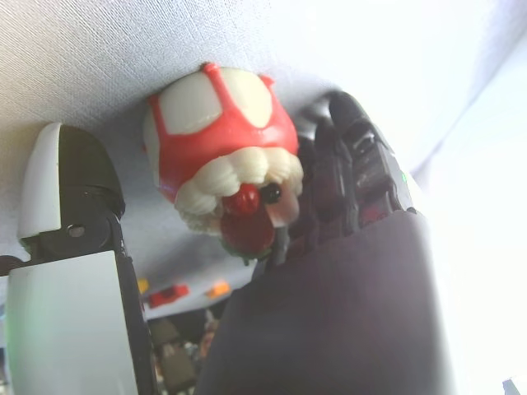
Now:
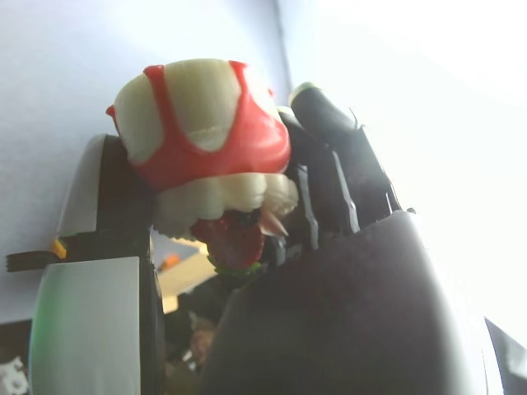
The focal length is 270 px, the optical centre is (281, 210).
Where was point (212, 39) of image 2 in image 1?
[408, 106]
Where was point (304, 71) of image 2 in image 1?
[478, 150]
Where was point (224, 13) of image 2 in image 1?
[444, 77]
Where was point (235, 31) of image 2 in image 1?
[437, 98]
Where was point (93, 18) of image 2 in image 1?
[299, 71]
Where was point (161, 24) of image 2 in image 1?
[372, 85]
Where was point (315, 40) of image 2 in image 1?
out of view
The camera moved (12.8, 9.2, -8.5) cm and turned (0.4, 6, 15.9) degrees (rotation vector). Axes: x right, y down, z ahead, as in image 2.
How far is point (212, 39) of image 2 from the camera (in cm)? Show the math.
Same point in image 1: (408, 106)
Lens distortion: small
Corrected for the turn = (408, 106) rotated by (-0.4, -6, -15.9) degrees = (344, 86)
Parallax in x = 344 − 212 = 132 px
Pixels from centre = 344 − 281 = 63 px
Depth = (focal length × move right − pixels from centre × move ahead) ÷ parallax = (270 × 12.8 − 63 × (-8.5)) ÷ 132 = (3456 − (-535.5)) ÷ 132 = 3991.5 ÷ 132 = 30.2 cm
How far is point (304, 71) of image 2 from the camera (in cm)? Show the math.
Same point in image 1: (478, 150)
Lens distortion: small
Corrected for the turn = (478, 150) rotated by (-0.4, -6, -15.9) degrees = (416, 111)
Parallax in x = 416 − 304 = 112 px
Pixels from centre = 416 − 281 = 135 px
Depth = (focal length × move right − pixels from centre × move ahead) ÷ parallax = (270 × 12.8 − 135 × (-8.5)) ÷ 112 = (3456 − (-1147.5)) ÷ 112 = 4603.5 ÷ 112 = 41.1 cm
